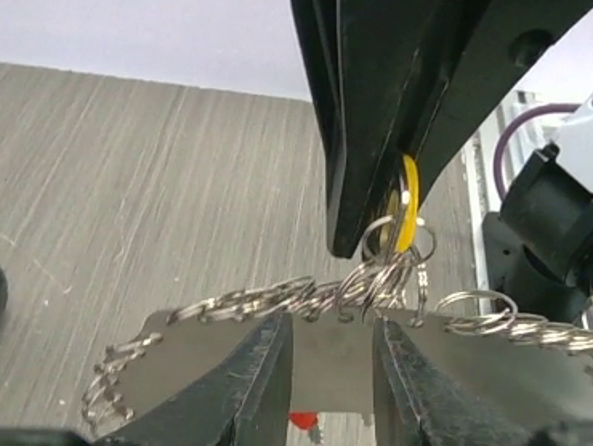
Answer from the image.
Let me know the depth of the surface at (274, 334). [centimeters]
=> Approximately 12.6 centimeters.
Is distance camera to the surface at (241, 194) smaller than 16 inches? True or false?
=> false
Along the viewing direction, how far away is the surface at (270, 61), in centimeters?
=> It's about 71.0 centimeters away.
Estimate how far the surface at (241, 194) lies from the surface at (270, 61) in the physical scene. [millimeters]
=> Just about 206 millimeters.
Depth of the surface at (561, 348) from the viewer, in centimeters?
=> Looks like 16.7 centimeters.
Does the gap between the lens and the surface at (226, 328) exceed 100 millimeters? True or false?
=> true
